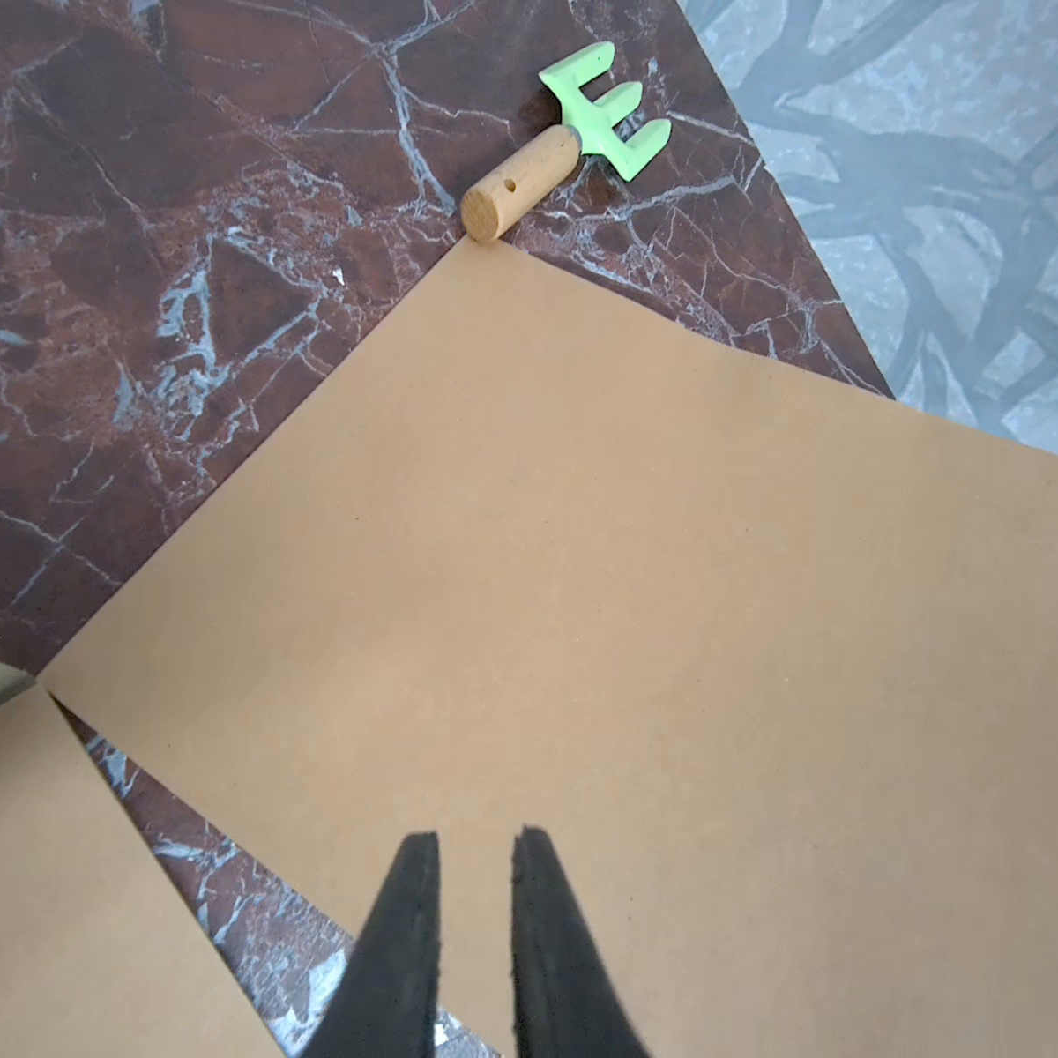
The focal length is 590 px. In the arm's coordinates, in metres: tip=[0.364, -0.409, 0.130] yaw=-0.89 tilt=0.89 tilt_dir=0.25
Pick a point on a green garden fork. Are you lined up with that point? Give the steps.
Green garden fork: pixel (516, 185)
Where the gripper would land if lowered straight down: (329, 804)
Error right in the picture ~ 0.063 m
Error up in the picture ~ 0.237 m
Picture right, in the arm's axes = (cos(yaw), sin(yaw)) = (cos(-0.89), sin(-0.89)) = (0.629, -0.777)
Picture up, in the arm's axes = (-sin(yaw), cos(yaw)) = (0.777, 0.629)
Move = error right * picture right + error up * picture up = 0.063 * (0.629, -0.777) + 0.237 * (0.777, 0.629) = (0.224, 0.100) m
Goal = tip + move = (0.364, -0.409) + (0.224, 0.100) = (0.588, -0.309) m
Distance to move = sqrt(0.224**2 + 0.100**2) = 0.245 m
Lined up (within 0.02 m)? 0.245 >= 0.02, so no
